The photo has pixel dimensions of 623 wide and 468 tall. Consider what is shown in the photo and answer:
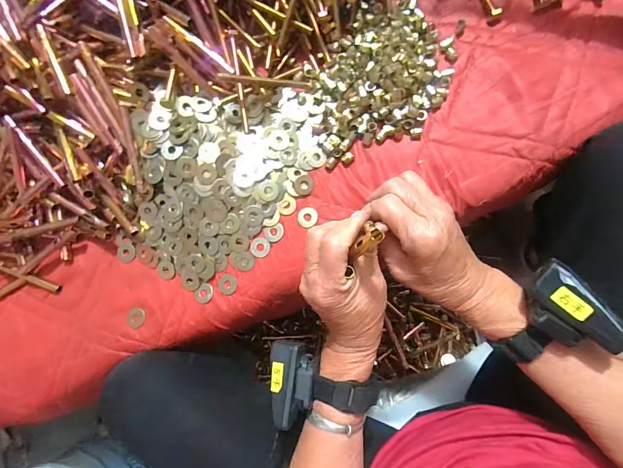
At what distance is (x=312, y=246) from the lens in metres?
0.28

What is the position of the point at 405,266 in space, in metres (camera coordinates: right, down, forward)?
(0.080, 0.028, 0.298)

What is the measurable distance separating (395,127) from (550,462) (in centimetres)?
31.9

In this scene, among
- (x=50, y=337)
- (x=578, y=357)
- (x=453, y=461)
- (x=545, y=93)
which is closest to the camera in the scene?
(x=578, y=357)

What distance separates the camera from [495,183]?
1.142 ft

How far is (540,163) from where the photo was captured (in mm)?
345

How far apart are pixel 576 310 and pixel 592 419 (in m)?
0.09

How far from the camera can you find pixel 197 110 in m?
0.38

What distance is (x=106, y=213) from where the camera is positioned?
394mm

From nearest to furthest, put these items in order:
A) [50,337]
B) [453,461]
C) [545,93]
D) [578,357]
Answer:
[578,357] < [453,461] < [545,93] < [50,337]

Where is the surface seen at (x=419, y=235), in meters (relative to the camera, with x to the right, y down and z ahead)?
(0.083, 0.001, 0.270)

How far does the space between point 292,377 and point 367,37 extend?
34.5 centimetres

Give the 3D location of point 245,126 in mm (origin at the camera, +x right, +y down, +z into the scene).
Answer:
(-70, -114, 371)

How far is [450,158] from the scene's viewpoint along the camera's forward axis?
1.155ft

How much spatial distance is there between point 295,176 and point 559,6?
311 mm

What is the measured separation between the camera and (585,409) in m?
0.27

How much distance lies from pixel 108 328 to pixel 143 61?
29.1 centimetres

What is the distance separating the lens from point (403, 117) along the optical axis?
0.36m

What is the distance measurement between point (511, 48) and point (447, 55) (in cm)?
6.2

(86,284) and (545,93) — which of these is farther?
(86,284)

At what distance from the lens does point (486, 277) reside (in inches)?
11.76

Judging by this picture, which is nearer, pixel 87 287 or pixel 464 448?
pixel 464 448

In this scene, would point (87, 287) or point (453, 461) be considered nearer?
point (453, 461)
